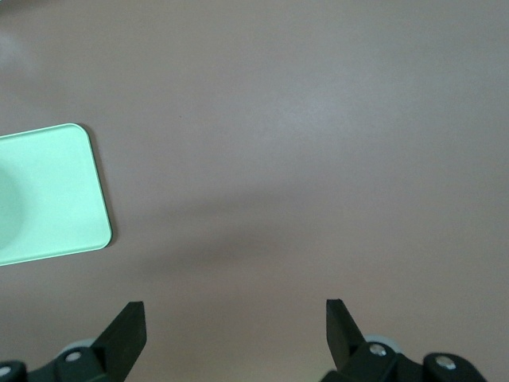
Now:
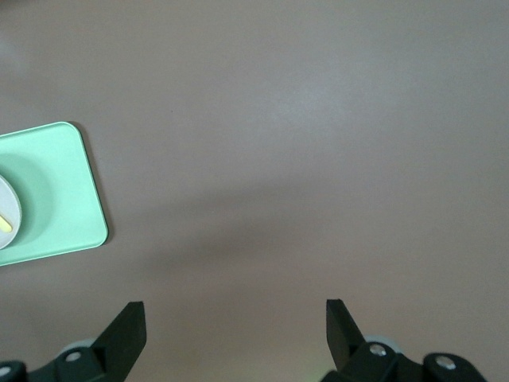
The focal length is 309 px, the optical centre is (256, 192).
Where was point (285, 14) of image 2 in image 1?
[294, 25]
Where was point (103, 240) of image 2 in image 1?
[107, 242]
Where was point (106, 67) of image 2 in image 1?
[116, 71]
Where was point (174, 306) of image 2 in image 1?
[175, 310]
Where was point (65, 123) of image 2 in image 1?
[74, 125]
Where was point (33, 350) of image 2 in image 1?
[31, 351]
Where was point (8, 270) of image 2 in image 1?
[9, 270]
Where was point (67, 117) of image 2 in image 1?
[75, 119]
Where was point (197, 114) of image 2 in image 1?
[205, 120]
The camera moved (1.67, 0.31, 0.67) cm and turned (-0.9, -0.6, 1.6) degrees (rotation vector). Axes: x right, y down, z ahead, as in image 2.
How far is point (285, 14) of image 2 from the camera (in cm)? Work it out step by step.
In image 1: (294, 25)
Lens distortion: small
With the camera's turn undone = (294, 25) rotated by (0.9, 0.6, -1.6) degrees = (293, 17)
Parallax in x = 293 - 285 = 8 px, too small to triangulate
Depth: about 56.8 cm
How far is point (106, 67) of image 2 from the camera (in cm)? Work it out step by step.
In image 1: (116, 71)
Lens distortion: small
With the camera's turn undone = (116, 71) rotated by (0.9, 0.6, -1.6) degrees = (116, 70)
Parallax in x = 116 - 106 = 10 px
Pixels from centre = 116 - 256 = -140 px
Depth = (focal length * move right - pixels from centre * move ahead) / parallax = (309 * 1.67 - (-140) * 0.67) / 10 = (516.03 - (-93.8)) / 10 = 609.83 / 10 = 61.0 cm
